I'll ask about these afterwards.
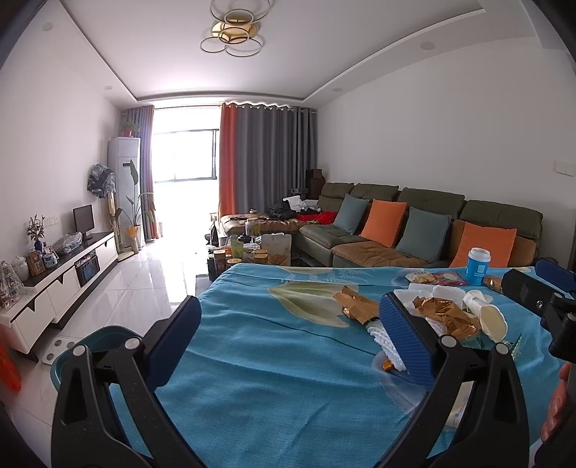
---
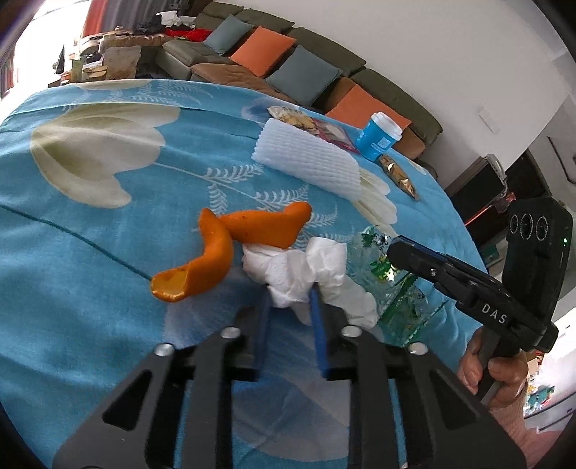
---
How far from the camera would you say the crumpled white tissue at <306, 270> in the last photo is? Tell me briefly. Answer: Around 0.11 metres.
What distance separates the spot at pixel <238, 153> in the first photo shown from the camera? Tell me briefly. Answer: Depth: 3.16 metres.
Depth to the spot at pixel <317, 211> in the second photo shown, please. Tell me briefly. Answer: About 0.18 metres.
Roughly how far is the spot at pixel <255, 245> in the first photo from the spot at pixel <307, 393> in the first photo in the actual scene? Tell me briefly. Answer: roughly 1.05 metres
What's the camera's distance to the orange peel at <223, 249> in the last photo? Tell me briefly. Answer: I'd estimate 0.10 metres.
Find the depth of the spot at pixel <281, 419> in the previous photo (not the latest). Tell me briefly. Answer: The depth is 0.13 metres.
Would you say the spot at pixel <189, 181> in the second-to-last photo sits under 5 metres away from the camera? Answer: yes
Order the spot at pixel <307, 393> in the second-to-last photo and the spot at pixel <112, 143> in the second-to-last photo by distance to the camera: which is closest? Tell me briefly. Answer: The spot at pixel <307, 393> in the second-to-last photo is closer.
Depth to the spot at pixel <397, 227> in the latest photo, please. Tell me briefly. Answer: Around 0.23 metres.
